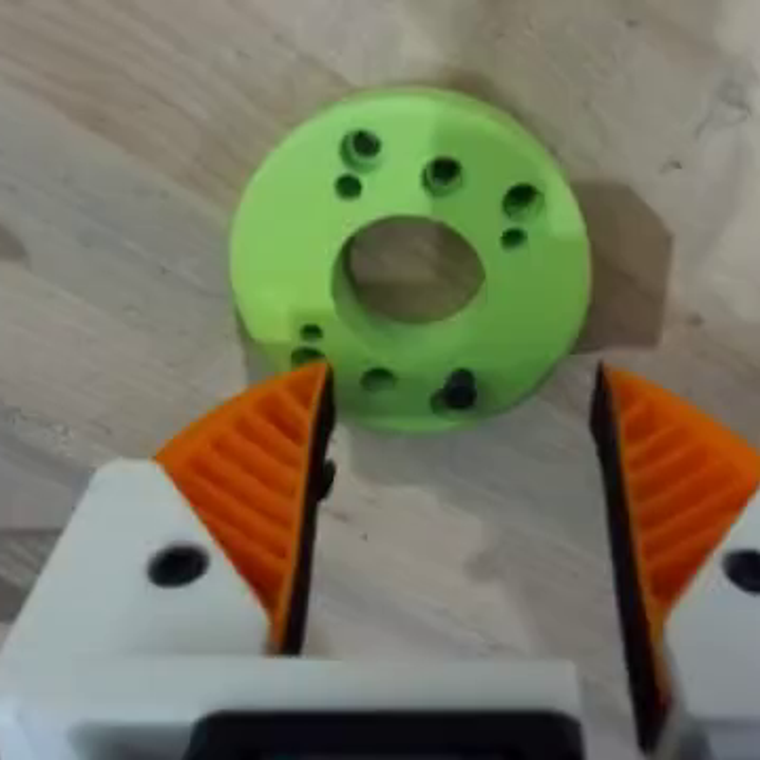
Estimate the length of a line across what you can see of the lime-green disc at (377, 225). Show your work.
Real size: about 8.7 cm
Edges: (289, 137), (537, 385)
Size in pixels = sqrt((537 - 289)^2 + (385 - 137)^2) = 351 px
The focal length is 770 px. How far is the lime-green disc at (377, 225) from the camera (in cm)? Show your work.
Depth = focal length * real size / size in pixels = 770 * 8.7 / 351 = 19.1 cm
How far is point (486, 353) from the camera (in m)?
0.200
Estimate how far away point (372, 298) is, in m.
0.210
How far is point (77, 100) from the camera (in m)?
0.187
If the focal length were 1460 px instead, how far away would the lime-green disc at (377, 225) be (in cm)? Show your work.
Depth = focal length * real size / size in pixels = 1460 * 8.7 / 351 = 36.2 cm
